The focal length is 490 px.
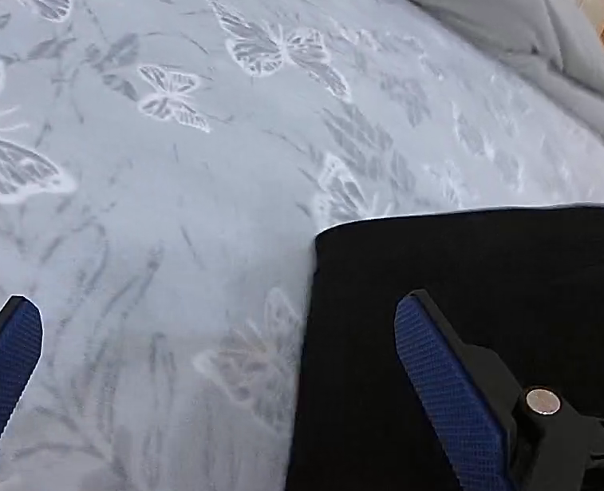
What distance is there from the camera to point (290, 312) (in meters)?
0.27

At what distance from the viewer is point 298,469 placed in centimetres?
20.9

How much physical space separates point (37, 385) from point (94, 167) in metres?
0.13

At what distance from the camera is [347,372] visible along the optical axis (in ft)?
0.77

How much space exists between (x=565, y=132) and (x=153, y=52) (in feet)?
2.89

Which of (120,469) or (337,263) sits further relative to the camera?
(337,263)

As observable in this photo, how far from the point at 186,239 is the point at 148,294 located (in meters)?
0.04

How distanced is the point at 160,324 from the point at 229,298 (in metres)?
0.04

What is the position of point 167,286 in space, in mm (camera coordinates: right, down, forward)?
(-64, 20, 233)

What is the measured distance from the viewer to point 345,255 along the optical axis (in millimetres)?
294

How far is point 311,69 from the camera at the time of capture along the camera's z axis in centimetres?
45.3

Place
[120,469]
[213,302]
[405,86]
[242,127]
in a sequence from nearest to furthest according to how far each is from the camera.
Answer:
1. [120,469]
2. [213,302]
3. [242,127]
4. [405,86]

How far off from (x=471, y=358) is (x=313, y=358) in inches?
6.29

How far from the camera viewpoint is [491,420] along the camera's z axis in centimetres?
7.8

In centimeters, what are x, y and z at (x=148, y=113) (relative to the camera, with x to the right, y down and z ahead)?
(-9.7, -8.3, 29.5)

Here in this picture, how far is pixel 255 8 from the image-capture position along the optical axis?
1.576 ft

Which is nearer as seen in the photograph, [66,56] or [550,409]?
[550,409]

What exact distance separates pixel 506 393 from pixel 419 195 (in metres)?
0.34

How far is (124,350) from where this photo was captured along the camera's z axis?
0.660ft

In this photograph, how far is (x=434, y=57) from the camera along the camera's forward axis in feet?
2.32

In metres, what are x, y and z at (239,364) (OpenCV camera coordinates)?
(-0.028, 0.057, 0.230)

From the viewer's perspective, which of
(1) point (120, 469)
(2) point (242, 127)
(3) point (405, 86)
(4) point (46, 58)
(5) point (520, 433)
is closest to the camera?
(5) point (520, 433)

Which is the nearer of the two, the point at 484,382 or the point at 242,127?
the point at 484,382
